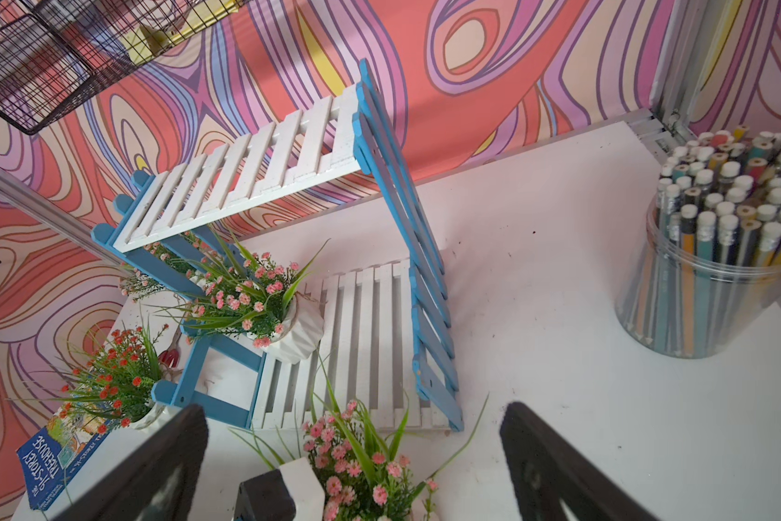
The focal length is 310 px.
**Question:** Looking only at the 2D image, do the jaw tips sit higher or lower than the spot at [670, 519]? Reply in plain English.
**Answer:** In the 2D image, the jaw tips appear higher than the spot at [670, 519].

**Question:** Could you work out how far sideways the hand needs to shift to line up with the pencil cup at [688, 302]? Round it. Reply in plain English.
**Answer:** The lateral move that lines the hand up with the pencil cup at [688, 302] is 10 in right.

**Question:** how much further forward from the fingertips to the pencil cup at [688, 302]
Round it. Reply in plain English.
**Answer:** In the pointing direction, the distance still to close between the jaws and the pencil cup at [688, 302] is 5 in.

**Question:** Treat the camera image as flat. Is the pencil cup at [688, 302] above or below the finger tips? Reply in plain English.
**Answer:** In the camera image, the pencil cup at [688, 302] is above the finger tips.

